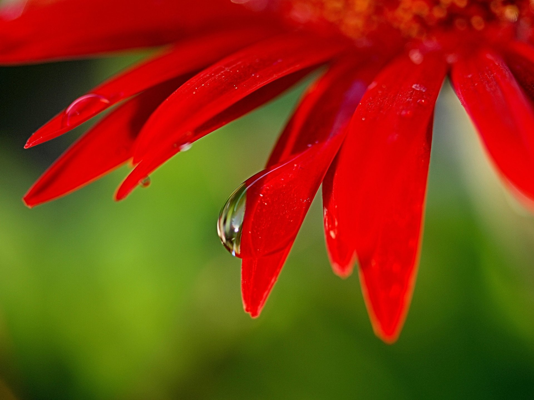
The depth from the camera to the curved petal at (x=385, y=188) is 6.5 centimeters.
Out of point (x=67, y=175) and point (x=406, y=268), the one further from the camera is point (x=67, y=175).
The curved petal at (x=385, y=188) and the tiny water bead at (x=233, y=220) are 1.5 centimeters apart.
